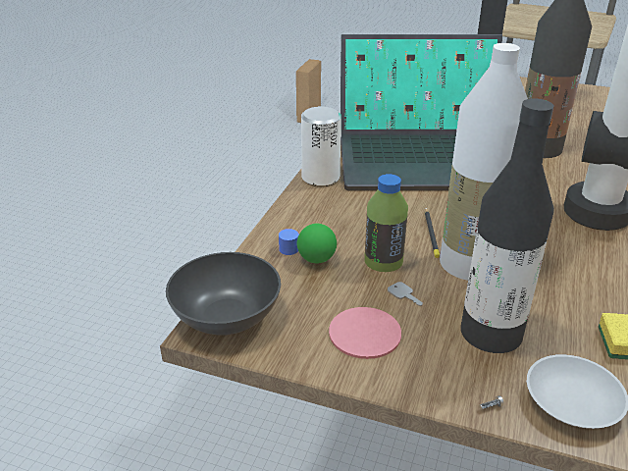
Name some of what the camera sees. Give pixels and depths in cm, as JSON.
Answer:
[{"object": "coaster", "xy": [365, 333], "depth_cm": 80.0}, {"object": "ball", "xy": [317, 243], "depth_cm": 89.0}, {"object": "pencil", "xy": [432, 235], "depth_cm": 97.4}, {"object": "bottle", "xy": [510, 239], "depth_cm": 68.7}]

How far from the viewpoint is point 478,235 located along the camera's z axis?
723 millimetres

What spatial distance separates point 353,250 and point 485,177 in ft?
0.769

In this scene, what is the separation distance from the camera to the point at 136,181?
96.36 inches

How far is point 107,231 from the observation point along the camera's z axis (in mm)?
2165

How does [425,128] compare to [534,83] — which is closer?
[534,83]

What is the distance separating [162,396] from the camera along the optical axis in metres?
1.565

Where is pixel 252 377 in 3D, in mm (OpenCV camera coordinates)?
(-72, 167, 761)

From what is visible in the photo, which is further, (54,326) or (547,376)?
(54,326)

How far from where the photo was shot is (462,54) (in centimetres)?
122.2

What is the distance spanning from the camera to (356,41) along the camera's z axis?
1217 mm

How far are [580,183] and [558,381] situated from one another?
1.413 feet

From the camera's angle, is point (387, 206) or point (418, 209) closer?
point (387, 206)

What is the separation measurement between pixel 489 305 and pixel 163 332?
119.5cm

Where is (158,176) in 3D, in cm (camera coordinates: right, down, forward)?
(-59.5, -22.7, 247.9)

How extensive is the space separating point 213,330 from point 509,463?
0.928 meters

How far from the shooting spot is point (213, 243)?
210.2cm

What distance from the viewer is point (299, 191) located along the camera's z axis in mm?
1096
